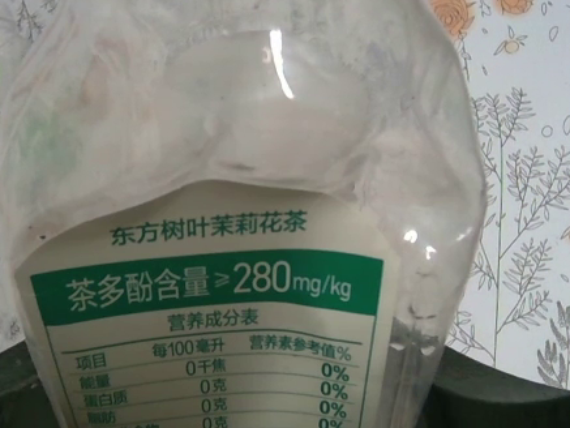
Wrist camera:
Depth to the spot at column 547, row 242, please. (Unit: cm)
The spot at column 547, row 242 sits about 30.9 cm away.

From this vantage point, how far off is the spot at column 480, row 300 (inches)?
The spot at column 480, row 300 sits about 12.3 in away.

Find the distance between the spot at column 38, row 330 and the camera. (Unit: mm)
It's about 63 mm away.

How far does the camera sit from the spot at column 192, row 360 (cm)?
Depth: 6.3 cm.

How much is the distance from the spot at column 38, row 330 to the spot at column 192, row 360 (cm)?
The distance is about 2.1 cm.

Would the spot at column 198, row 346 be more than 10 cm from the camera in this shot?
No.

